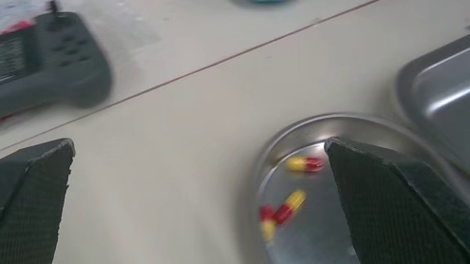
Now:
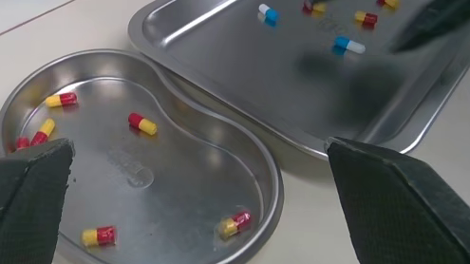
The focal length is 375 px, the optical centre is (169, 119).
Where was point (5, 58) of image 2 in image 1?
[235, 91]
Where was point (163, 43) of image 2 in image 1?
[427, 110]
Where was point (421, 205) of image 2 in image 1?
on the gripper
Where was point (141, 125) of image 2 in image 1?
hidden
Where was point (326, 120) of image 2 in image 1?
out of view
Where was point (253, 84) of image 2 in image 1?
out of view
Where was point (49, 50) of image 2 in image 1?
[284, 92]
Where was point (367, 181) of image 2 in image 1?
on the gripper
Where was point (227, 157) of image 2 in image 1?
out of view
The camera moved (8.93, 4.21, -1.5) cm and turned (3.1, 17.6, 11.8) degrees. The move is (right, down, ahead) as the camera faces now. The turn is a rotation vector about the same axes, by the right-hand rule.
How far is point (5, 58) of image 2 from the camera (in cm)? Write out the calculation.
Same point in image 1: (235, 91)
Lens distortion: small
Without the rotation = (235, 91) rotated by (-3.1, -17.6, -11.8) degrees = (115, 110)
Disparity in x = 115 - 5 = 110 px
Pixels from centre = 115 - 169 = -54 px
Depth = (focal length × move right - pixels from centre × move ahead) / disparity = (375 × 8.93 - (-54) × (-1.5)) / 110 = (3348.75 - 81) / 110 = 3267.75 / 110 = 29.7 cm
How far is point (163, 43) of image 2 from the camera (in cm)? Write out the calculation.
Same point in image 1: (427, 110)
Lens distortion: small
Without the rotation = (427, 110) rotated by (-3.1, -17.6, -11.8) degrees = (279, 96)
Disparity in x = 279 - 163 = 116 px
Pixels from centre = 279 - 169 = 110 px
Depth = (focal length × move right - pixels from centre × move ahead) / disparity = (375 × 8.93 - 110 × (-1.5)) / 116 = (3348.75 - (-165)) / 116 = 3513.75 / 116 = 30.3 cm
